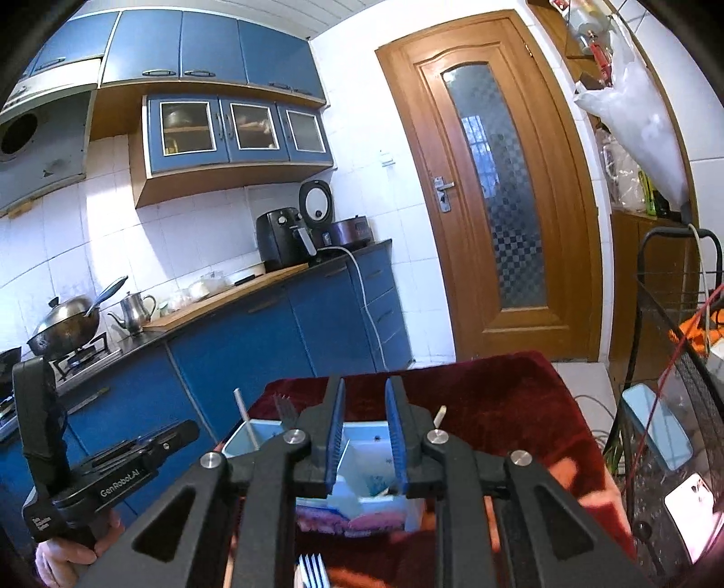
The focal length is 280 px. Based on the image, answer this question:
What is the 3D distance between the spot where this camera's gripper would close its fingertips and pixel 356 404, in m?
0.355

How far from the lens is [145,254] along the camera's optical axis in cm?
91.9

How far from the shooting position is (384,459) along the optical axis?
248mm

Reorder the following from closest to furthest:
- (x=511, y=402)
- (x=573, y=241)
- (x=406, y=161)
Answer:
(x=511, y=402), (x=573, y=241), (x=406, y=161)

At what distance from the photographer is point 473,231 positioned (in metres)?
1.250

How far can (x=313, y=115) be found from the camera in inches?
52.99

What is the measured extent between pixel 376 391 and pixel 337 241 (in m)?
1.067

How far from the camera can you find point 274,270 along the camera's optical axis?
122.2 centimetres

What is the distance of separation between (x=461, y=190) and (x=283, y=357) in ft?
3.599

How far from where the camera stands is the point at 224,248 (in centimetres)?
125.4

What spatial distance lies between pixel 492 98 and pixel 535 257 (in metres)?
0.811

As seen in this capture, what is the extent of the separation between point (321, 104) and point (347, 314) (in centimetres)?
129.8

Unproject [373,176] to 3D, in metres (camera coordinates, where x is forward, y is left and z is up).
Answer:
(1.426, -0.062, 0.772)

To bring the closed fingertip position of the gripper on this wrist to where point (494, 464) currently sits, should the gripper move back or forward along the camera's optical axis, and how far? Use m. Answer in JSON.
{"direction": "back", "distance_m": 0.057}

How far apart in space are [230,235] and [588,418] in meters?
1.899

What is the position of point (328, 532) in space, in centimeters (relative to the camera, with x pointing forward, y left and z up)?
(22.7, 3.6, -23.3)

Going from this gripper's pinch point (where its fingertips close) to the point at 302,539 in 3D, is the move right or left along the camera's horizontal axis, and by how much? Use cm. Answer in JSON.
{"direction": "left", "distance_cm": 6.6}

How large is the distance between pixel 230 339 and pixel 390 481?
0.680 m

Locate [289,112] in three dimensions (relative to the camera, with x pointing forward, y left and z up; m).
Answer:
(1.198, 0.404, 1.113)

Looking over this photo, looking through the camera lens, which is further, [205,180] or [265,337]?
[205,180]

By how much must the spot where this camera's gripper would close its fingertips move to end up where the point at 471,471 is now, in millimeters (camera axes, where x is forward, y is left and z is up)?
(-63, -30, -8)

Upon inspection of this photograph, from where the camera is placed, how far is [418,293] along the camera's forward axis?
1575 mm

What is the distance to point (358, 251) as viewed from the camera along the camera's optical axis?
130.2 cm

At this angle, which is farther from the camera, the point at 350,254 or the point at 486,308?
the point at 486,308

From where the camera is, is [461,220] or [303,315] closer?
[303,315]

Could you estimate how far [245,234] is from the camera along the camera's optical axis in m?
1.359

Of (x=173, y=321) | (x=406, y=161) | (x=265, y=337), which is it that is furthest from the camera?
(x=406, y=161)
